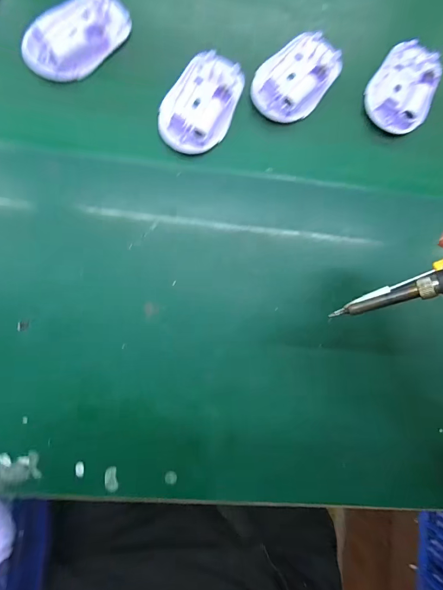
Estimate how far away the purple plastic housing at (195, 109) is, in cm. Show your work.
Edge pixels: (226, 58), (175, 151)
Physical size ≈ 9.7 cm
Size in pixels = √((226 - 175)² + (151 - 58)²) = 106 px
Focal length ≈ 340 px
Distance from the camera = focal length × physical size / size in pixels = 340 × 9.7 / 106 = 31.1 cm
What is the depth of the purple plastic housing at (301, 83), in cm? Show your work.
Edge pixels: (331, 44), (261, 114)
Physical size ≈ 9.4 cm
Size in pixels = √((331 - 261)² + (114 - 44)²) = 99 px
Distance from the camera = focal length × physical size / size in pixels = 340 × 9.4 / 99 = 32.3 cm
